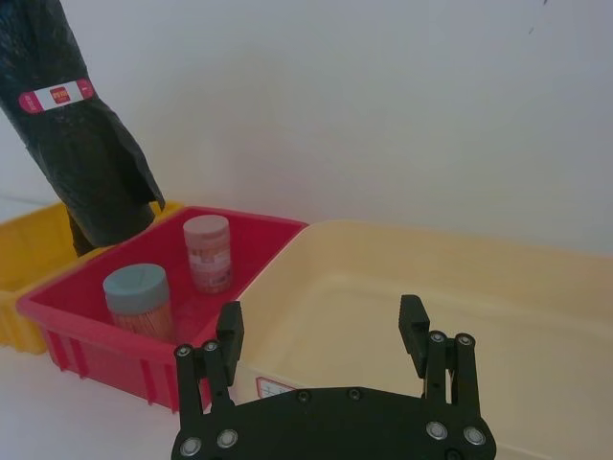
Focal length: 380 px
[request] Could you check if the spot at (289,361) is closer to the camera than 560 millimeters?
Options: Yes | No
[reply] Yes
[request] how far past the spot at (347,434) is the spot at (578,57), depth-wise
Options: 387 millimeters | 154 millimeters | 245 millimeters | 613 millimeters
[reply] 245 millimeters
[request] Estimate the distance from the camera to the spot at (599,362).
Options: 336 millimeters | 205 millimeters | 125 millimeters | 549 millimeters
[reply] 336 millimeters
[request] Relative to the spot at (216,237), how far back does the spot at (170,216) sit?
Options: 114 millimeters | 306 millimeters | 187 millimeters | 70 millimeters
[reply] 70 millimeters
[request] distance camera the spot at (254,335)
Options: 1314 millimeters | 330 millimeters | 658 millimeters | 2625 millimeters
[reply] 330 millimeters
